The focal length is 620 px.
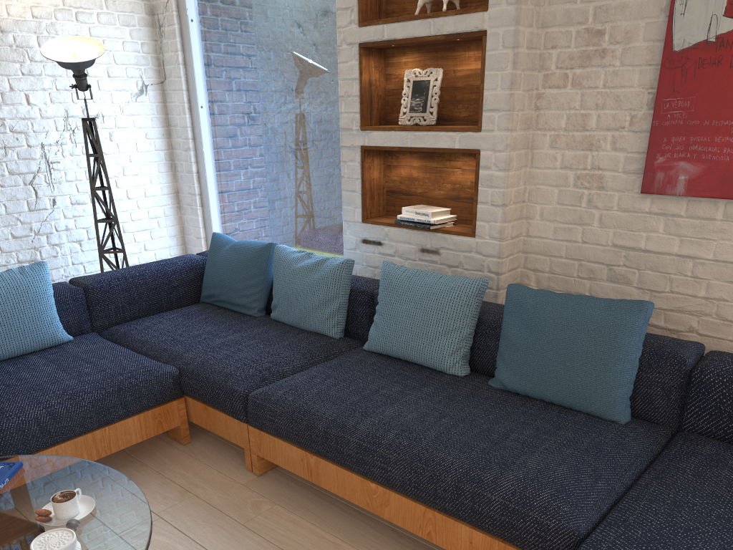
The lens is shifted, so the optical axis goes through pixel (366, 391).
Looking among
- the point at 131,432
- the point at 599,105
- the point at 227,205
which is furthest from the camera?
the point at 227,205

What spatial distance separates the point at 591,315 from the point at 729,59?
0.96 m

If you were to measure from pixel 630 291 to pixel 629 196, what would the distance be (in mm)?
380

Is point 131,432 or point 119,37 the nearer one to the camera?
point 131,432

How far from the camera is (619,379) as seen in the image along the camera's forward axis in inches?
83.8

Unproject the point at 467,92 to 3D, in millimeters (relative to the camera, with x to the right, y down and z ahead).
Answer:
(451, -1340, 2796)

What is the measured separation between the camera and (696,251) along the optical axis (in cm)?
239

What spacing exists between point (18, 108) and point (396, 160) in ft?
7.47

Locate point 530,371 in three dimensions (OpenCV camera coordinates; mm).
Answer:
(607, -74, 2307)

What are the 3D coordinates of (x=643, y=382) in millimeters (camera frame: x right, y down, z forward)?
(976, -30, 2201)

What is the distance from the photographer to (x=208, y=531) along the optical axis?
2.34 metres

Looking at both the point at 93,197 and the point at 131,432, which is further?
the point at 93,197

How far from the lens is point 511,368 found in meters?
2.37

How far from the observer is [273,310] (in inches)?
131

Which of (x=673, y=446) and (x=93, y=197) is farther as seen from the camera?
(x=93, y=197)

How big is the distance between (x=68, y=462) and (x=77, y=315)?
1.42 meters

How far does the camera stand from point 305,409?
2365 mm

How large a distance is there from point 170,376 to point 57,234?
1885mm

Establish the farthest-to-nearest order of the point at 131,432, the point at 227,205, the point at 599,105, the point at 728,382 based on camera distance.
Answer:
1. the point at 227,205
2. the point at 131,432
3. the point at 599,105
4. the point at 728,382

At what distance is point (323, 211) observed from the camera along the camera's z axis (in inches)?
148

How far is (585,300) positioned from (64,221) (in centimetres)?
333

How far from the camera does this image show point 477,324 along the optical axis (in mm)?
2620

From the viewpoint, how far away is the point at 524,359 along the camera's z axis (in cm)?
232
